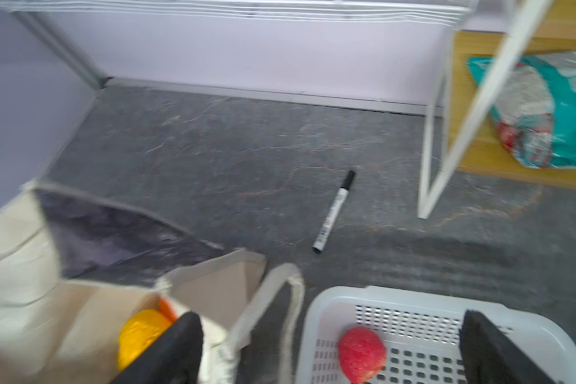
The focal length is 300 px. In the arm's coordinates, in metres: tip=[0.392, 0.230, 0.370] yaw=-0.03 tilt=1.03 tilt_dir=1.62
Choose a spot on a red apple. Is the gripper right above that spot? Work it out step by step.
Red apple: at (361, 354)
Where the gripper would land: (362, 351)
Error right in the picture: about -0.001 m
Error up in the picture: about -0.004 m
Picture right, in the arm's axes = (cos(yaw), sin(yaw)) = (cos(-0.03), sin(-0.03)) = (1.000, -0.030)
Picture up, in the arm's axes = (-sin(yaw), cos(yaw)) = (0.030, 1.000)
Move = error right * picture right + error up * picture up = -0.001 * (1.000, -0.030) + (-0.004) * (0.030, 1.000) = (-0.001, -0.004) m
New position = tip + move = (0.392, 0.230) + (-0.001, -0.004) = (0.391, 0.226) m
Length of the move = sqrt((-0.001)^2 + (-0.004)^2) = 0.004 m
Lined up (within 0.02 m)? 0.004 < 0.02, so yes
